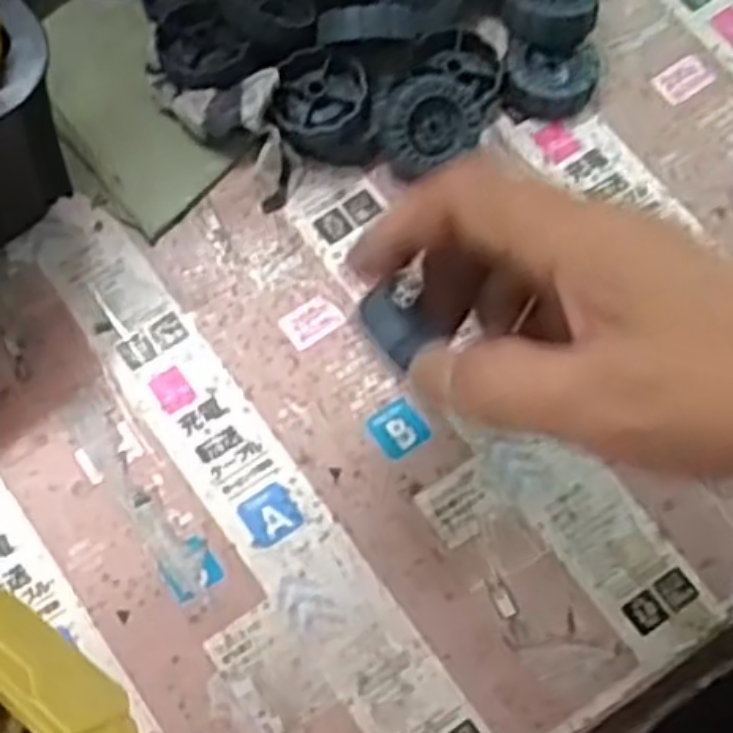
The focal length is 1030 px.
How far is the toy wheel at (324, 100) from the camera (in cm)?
42.3
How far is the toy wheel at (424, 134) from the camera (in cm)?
41.5
